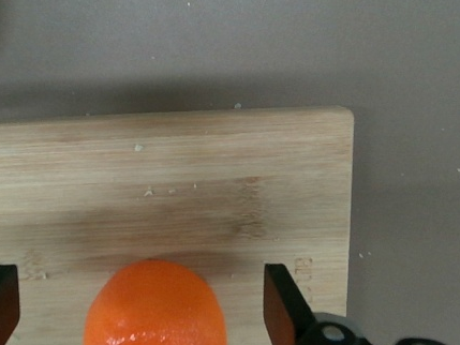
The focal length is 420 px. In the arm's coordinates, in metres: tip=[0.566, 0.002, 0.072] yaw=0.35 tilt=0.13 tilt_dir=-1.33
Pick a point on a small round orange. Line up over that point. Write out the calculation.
Small round orange: at (156, 314)
Going straight down, the gripper lands at: (151, 203)
Error right in the image ≈ 0.003 m
Error up in the image ≈ -0.033 m
Image right, in the arm's axes = (cos(yaw), sin(yaw)) = (cos(0.35), sin(0.35)) = (0.939, 0.343)
Image up, in the arm's axes = (-sin(yaw), cos(yaw)) = (-0.343, 0.939)
Move = error right · image right + error up · image up = 0.003 · (0.939, 0.343) + (-0.033) · (-0.343, 0.939) = (0.014, -0.030) m
New position = tip + move = (0.566, 0.002) + (0.014, -0.030) = (0.580, -0.028) m
Length of the move = √(0.014² + (-0.030)²) = 0.033 m
Lined up before moving (within 0.02 m)? 0.033 ≥ 0.02, so no
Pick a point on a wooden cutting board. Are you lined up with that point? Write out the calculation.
Wooden cutting board: at (145, 188)
Going straight down, the gripper lands at: (151, 203)
Error right in the image ≈ -0.003 m
Error up in the image ≈ 0.010 m
Image right, in the arm's axes = (cos(yaw), sin(yaw)) = (cos(0.35), sin(0.35)) = (0.939, 0.343)
Image up, in the arm's axes = (-sin(yaw), cos(yaw)) = (-0.343, 0.939)
Move = error right · image right + error up · image up = -0.003 · (0.939, 0.343) + 0.010 · (-0.343, 0.939) = (-0.006, 0.008) m
New position = tip + move = (0.566, 0.002) + (-0.006, 0.008) = (0.560, 0.010) m
Length of the move = √((-0.006)² + 0.008²) = 0.010 m
Lined up (within 0.02 m)? 0.010 < 0.02, so yes
